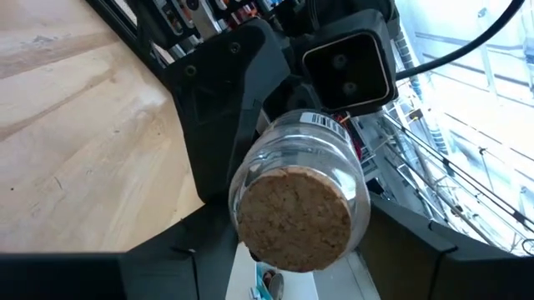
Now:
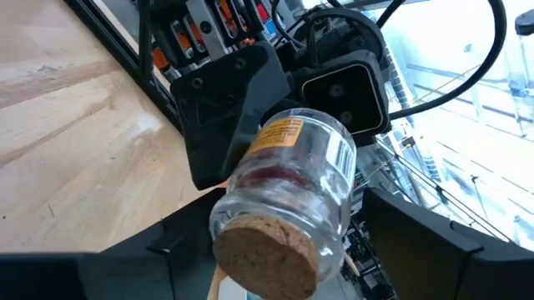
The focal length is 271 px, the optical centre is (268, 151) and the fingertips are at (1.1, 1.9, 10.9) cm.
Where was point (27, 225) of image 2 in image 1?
[35, 196]
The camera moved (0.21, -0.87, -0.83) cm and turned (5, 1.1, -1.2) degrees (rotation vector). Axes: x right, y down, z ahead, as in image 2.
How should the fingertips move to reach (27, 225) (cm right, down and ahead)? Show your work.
In image 1: (35, 196)
Lens distortion: small
Corrected for the turn = (35, 196) rotated by (-5, -1.1, 1.2) degrees = (20, 217)
Shift in y = 217 - 225 = -8 px, too small to triangulate
Depth: about 23.2 cm
Right of the camera: about -20.9 cm
Down from the camera: about 6.4 cm
Offset = (right, down, depth) - fingertips = (-20.9, 6.4, 23.2) - (1.1, 1.9, 10.9) = (-22.0, 4.5, 12.3) cm
Between the fingers? no
